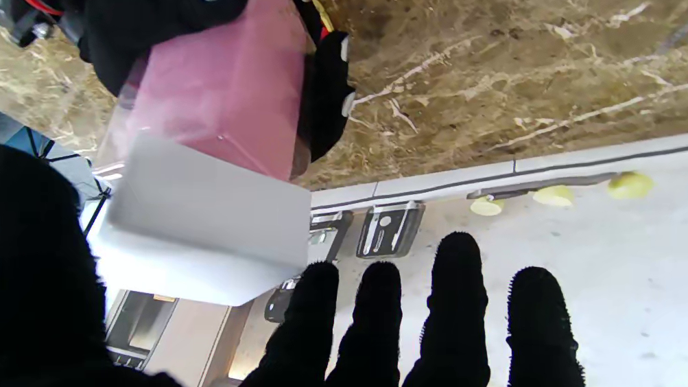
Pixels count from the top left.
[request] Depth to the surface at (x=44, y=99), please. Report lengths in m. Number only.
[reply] 0.608
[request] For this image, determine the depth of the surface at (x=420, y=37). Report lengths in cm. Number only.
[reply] 39.1
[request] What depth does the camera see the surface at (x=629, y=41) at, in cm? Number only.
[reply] 36.6
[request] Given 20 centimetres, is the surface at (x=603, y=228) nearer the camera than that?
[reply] No
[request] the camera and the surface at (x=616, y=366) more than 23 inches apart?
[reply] No
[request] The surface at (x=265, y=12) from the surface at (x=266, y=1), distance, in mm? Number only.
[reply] 6
